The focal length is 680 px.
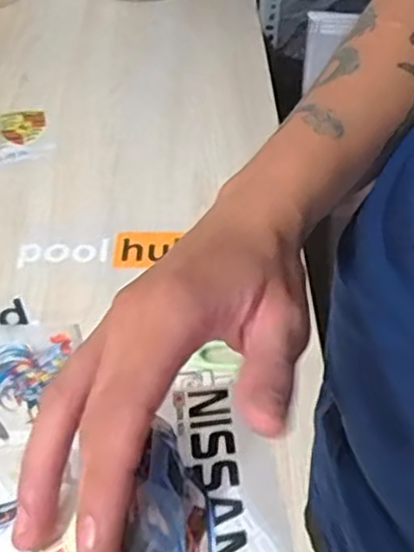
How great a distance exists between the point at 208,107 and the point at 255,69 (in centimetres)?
12.0

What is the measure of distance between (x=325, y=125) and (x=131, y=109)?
1.943 feet

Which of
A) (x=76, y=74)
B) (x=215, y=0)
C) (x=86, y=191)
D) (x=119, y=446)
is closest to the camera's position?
(x=119, y=446)

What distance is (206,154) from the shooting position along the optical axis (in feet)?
2.860

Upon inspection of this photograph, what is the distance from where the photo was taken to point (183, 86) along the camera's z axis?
953mm

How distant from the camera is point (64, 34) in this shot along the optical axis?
1019 millimetres

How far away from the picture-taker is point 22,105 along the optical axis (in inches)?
36.05

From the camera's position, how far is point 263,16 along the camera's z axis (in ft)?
3.390

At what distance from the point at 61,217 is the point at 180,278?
0.546 m

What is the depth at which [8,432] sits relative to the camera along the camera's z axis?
626 mm

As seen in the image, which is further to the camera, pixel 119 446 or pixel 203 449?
pixel 203 449

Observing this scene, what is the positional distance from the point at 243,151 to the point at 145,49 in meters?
0.254

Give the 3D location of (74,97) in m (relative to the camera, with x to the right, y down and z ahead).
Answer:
(-0.180, -0.243, 0.918)

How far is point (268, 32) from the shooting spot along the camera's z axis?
1.054 m

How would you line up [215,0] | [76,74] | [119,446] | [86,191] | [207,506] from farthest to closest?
[215,0] → [76,74] → [86,191] → [207,506] → [119,446]

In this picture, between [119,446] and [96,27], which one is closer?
[119,446]

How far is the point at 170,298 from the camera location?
252 millimetres

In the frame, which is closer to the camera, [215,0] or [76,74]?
[76,74]

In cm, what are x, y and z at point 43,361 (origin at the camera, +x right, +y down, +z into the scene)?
(-14.7, 7.4, 66.5)

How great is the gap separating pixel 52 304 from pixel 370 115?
1.434 ft

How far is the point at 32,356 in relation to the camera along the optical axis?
0.669 meters

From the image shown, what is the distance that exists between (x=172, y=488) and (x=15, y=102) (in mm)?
755

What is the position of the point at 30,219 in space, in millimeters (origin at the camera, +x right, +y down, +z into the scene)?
(-193, -66, 776)
